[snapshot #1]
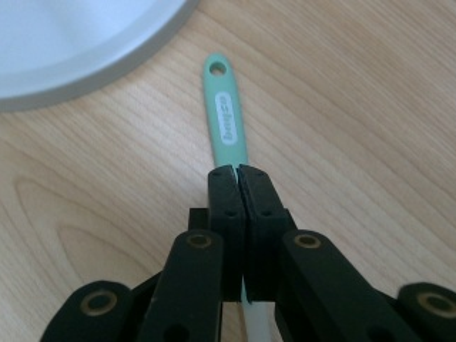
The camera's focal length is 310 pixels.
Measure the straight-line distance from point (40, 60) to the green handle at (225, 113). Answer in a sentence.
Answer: The Euclidean distance from point (40, 60) to the green handle at (225, 113) measures 83 millimetres.
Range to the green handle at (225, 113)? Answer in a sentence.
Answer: The camera is separated from the green handle at (225, 113) by 136 millimetres.
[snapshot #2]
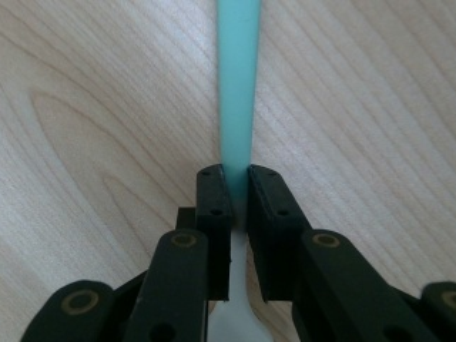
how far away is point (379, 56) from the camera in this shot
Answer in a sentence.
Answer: Seen from the camera, point (379, 56) lies at a depth of 114 millimetres.
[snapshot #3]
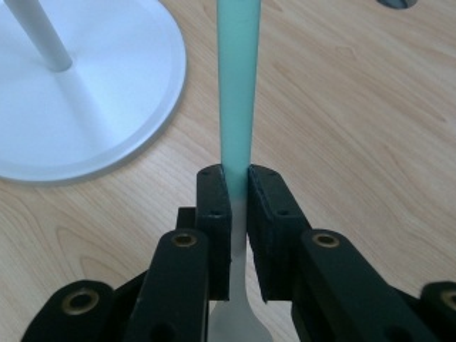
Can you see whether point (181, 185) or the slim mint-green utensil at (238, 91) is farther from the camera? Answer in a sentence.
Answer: Checking point (181, 185) against the slim mint-green utensil at (238, 91), the farther from the camera turns out to be point (181, 185).
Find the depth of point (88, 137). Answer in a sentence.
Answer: The camera is separated from point (88, 137) by 228 millimetres.
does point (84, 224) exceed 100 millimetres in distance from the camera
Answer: yes
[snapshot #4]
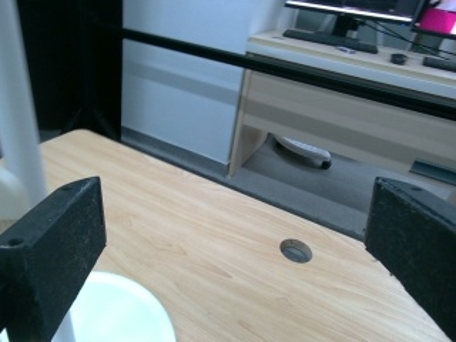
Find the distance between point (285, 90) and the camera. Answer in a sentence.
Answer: The picture puts point (285, 90) at a depth of 1426 millimetres.
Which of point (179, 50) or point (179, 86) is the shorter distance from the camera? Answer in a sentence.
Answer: Of point (179, 50) and point (179, 86), the lower depth value goes to point (179, 50).
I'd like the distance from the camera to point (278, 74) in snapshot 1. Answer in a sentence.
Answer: In camera coordinates, point (278, 74) in snapshot 1 has a depth of 149 millimetres.
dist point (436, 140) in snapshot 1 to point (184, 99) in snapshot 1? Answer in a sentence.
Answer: The estimated distance from point (184, 99) in snapshot 1 to point (436, 140) in snapshot 1 is 119 millimetres.
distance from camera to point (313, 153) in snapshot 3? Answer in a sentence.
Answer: Point (313, 153) in snapshot 3 sits 252 millimetres from the camera.
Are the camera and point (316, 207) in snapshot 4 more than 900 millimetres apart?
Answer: yes
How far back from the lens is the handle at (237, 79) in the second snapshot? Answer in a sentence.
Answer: The handle at (237, 79) in the second snapshot is at a depth of 84 millimetres.
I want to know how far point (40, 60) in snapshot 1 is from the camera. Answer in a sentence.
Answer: The range from the camera to point (40, 60) in snapshot 1 is 128 millimetres.
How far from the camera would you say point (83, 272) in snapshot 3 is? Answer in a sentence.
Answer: From where the picture was taken, point (83, 272) in snapshot 3 is about 206 millimetres away.
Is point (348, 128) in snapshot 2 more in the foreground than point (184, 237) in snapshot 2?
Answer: no
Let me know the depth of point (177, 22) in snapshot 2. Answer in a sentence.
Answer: Point (177, 22) in snapshot 2 lies at roughly 108 millimetres from the camera.
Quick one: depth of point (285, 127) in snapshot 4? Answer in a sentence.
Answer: Along the camera's viewing axis, point (285, 127) in snapshot 4 is 1503 millimetres out.
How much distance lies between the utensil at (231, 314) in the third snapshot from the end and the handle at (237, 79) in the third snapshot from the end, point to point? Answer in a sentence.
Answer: Measured point to point, the utensil at (231, 314) in the third snapshot from the end and the handle at (237, 79) in the third snapshot from the end are 80 millimetres apart.
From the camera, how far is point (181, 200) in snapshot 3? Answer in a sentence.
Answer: Seen from the camera, point (181, 200) in snapshot 3 lies at a depth of 229 millimetres.
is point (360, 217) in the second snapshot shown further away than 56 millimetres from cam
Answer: yes
